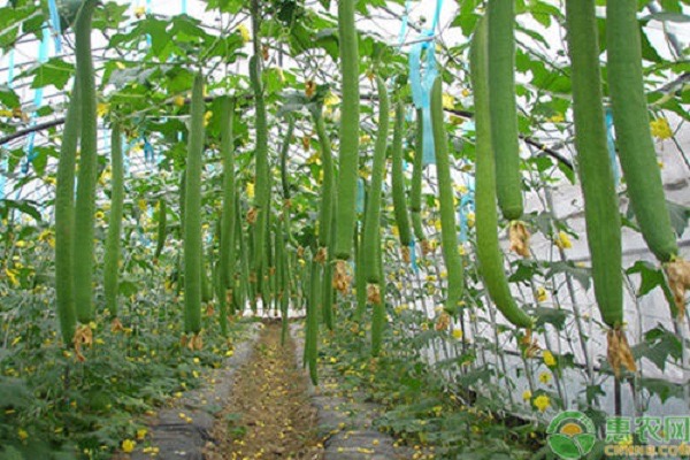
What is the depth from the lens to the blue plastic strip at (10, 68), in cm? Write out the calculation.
Edge pixels: (12, 49), (9, 84)
True size across the line of sight ≈ 27.0 cm
Apparent size = √((12 - 9)² + (84 - 49)²) = 35 px
Focal length ≈ 590 px
Depth = focal length · true size / apparent size = 590 · 27.0 / 35 = 455.1 cm
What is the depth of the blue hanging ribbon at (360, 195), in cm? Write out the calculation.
Edge pixels: (361, 178), (359, 213)
True size across the line of sight ≈ 23.4 cm
Apparent size = √((361 - 359)² + (213 - 178)²) = 35 px
Depth = focal length · true size / apparent size = 590 · 23.4 / 35 = 394.5 cm
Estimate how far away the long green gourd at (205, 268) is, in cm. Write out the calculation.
Edge pixels: (206, 235), (207, 303)
True size across the line of sight ≈ 36.5 cm
Apparent size = √((207 - 206)² + (303 - 235)²) = 68 px
Depth = focal length · true size / apparent size = 590 · 36.5 / 68 = 316.7 cm
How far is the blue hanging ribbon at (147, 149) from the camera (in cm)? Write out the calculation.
Edge pixels: (146, 137), (150, 162)
True size across the line of sight ≈ 18.7 cm
Apparent size = √((150 - 146)² + (162 - 137)²) = 25 px
Depth = focal length · true size / apparent size = 590 · 18.7 / 25 = 441.3 cm
